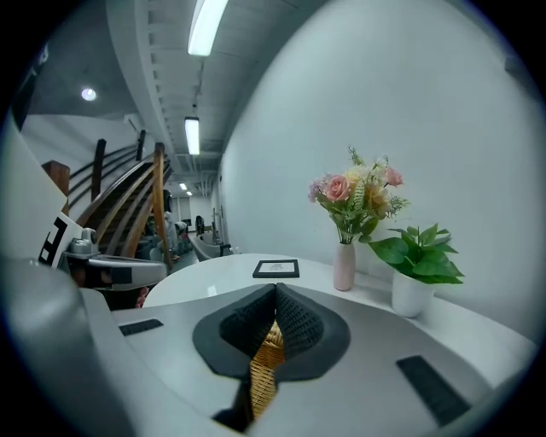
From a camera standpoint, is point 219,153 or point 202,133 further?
point 219,153

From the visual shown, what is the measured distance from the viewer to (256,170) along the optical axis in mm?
1037

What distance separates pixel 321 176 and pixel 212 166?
409.1cm

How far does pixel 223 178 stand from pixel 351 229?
295.4 cm

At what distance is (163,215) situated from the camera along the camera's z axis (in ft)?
6.578

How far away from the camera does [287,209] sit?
27.84 inches

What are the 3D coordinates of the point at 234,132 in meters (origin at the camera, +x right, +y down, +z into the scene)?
(-0.638, -1.317, 1.659)

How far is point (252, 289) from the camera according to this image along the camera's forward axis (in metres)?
0.343

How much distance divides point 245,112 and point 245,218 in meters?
1.231

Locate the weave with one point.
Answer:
(263, 375)

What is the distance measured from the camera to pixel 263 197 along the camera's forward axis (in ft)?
3.156

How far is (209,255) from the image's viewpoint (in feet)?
3.708

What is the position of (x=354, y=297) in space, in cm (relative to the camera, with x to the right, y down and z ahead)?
(19.3, 19.0, 26.9)

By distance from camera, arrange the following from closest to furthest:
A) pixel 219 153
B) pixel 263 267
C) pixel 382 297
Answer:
1. pixel 382 297
2. pixel 263 267
3. pixel 219 153

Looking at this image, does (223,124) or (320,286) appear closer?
(320,286)

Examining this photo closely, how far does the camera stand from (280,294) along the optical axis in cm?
9.5

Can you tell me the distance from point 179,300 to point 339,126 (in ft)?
2.449

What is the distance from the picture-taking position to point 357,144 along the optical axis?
0.336 m
